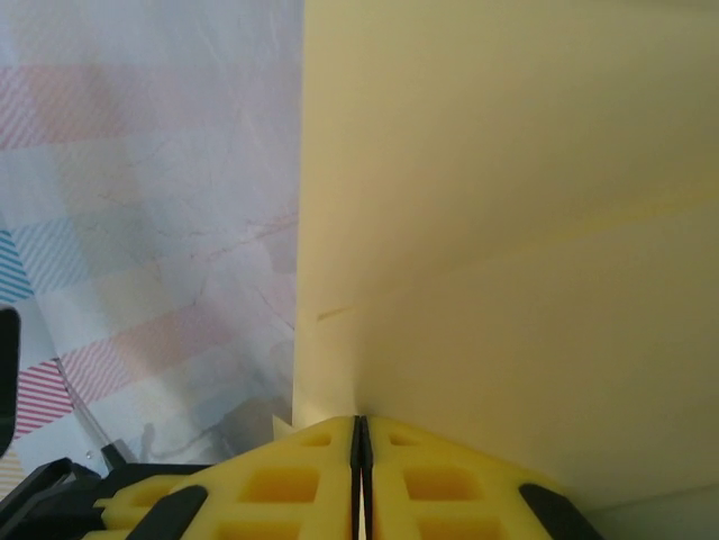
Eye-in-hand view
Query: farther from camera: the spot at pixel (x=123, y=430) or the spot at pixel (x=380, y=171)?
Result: spot at pixel (x=123, y=430)
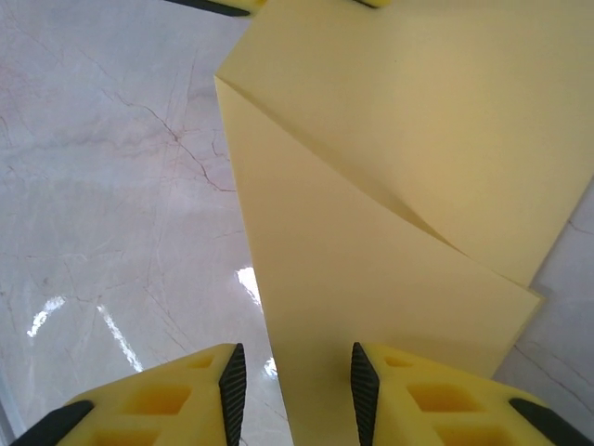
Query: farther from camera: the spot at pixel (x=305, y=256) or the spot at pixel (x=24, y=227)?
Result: spot at pixel (x=24, y=227)
